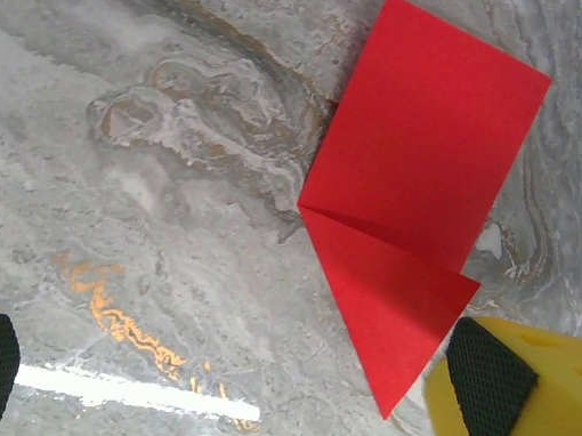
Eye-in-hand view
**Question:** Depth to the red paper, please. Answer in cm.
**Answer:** 21.0

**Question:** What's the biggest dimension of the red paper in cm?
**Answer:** 15.0

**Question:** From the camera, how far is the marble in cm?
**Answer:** 16.8

